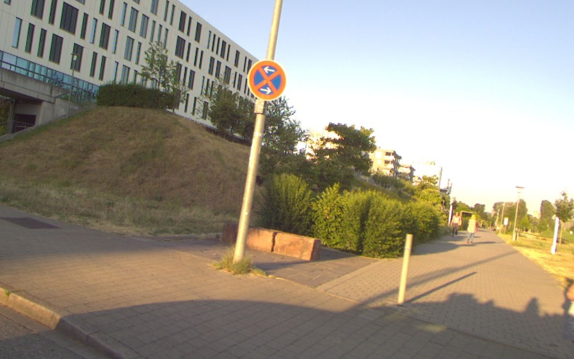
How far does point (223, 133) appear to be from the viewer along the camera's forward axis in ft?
107

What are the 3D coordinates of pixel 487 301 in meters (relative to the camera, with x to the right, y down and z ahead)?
(3.14, 1.85, 7.42)

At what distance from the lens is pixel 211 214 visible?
15.2m

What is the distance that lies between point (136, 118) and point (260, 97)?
23247 mm

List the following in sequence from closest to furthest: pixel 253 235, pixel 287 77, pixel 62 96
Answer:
pixel 287 77 → pixel 253 235 → pixel 62 96

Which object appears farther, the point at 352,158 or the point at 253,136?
the point at 352,158

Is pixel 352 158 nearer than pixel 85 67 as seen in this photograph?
No

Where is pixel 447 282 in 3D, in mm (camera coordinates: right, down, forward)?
(2962, 1851, 8675)

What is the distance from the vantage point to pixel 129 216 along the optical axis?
33.3 ft

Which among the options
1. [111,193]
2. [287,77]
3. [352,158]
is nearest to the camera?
[287,77]

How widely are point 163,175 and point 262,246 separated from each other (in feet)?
42.3

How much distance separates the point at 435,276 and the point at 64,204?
9.07 meters

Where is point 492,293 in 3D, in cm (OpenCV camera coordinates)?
(359, 194, 829)

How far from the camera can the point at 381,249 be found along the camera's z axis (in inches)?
439

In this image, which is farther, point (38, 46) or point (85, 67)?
point (85, 67)

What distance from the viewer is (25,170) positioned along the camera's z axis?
21.0 metres

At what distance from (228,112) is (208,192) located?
13302 mm

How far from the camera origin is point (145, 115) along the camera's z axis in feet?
92.9

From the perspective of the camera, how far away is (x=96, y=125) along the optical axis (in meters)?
27.1

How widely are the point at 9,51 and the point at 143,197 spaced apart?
3142 cm

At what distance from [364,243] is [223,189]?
32.1 feet

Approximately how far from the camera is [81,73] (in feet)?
154

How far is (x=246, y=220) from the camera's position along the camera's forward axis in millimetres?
15786
